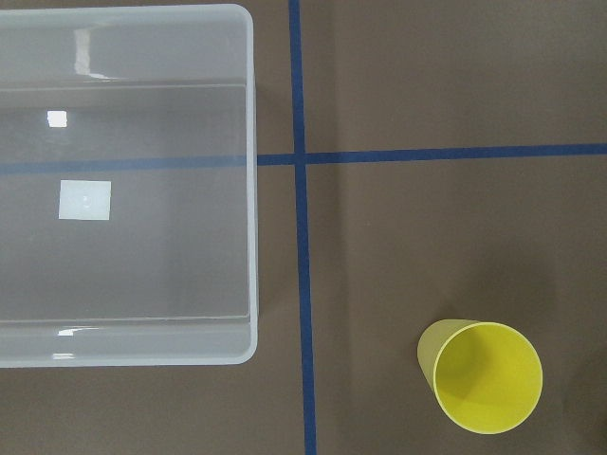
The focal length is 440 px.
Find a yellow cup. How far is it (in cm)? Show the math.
Pixel: (486, 376)
Edge pixels: (480, 321), (480, 433)
Size in the image = 433 - 321 = 112 px
Physical size ~ 8.8 cm
Distance = focal length * physical size / size in the image = 440 * 8.8 / 112 = 34.6 cm
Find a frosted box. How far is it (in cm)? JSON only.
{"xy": [253, 238], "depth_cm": 29.8}
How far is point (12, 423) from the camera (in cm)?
38.0
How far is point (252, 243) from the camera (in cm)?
29.9
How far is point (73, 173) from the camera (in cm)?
39.6
